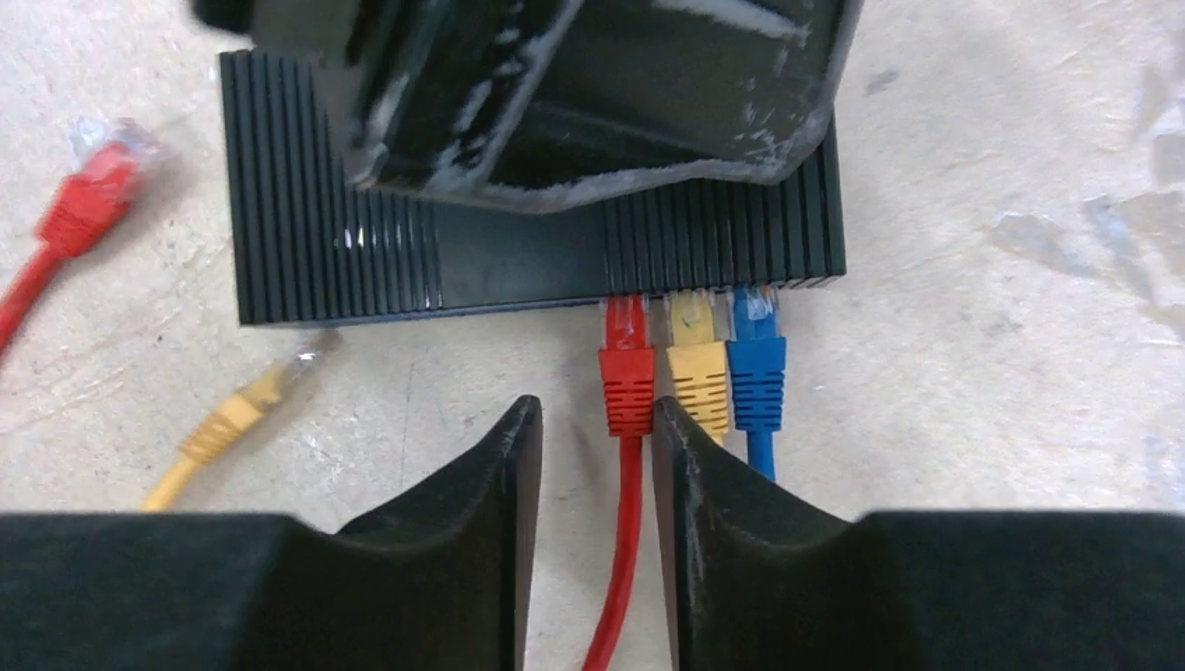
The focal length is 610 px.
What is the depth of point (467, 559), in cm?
6.6
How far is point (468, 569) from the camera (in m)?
0.066
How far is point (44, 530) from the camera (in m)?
0.034
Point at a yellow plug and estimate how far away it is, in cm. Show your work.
Position in the image: (698, 357)
Edges: (672, 369), (726, 367)
Span in pixels = sqrt((726 - 672)**2 + (369 - 367)**2) = 54 px
Physical span ~ 1.3 cm
Distance from the camera = focal length * physical span / span in pixels = 610 * 1.3 / 54 = 14.7 cm
